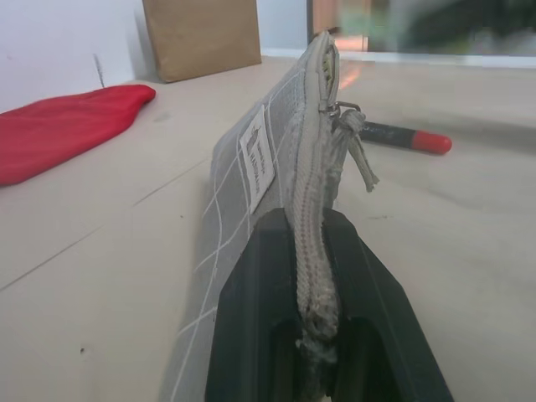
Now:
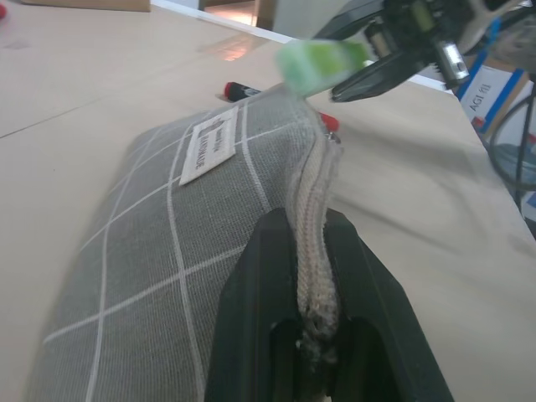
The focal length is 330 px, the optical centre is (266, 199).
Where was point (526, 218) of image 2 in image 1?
out of view
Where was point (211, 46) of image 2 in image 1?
hidden
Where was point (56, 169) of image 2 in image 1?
[186, 220]
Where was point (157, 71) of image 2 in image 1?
hidden
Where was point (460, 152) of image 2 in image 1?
out of view
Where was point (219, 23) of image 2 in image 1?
hidden
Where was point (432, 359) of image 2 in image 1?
on the gripper
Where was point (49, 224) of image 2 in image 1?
[180, 268]
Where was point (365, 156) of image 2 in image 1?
[493, 174]
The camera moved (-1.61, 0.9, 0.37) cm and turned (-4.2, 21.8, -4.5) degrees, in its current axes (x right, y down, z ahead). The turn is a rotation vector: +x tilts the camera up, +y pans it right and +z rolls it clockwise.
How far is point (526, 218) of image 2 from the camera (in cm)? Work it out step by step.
Match in image 1: out of view, so can't triangulate
Estimated depth ≈ 27.3 cm
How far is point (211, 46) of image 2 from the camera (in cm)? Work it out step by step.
Match in image 1: hidden, so can't triangulate
Estimated depth ≈ 50.3 cm
